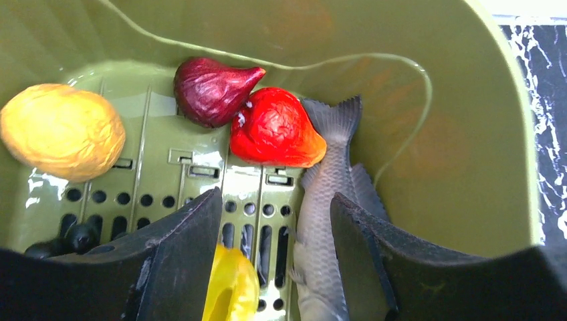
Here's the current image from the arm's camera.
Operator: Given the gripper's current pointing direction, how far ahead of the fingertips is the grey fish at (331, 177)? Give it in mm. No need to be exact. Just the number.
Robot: 56
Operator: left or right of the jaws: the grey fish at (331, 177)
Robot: right
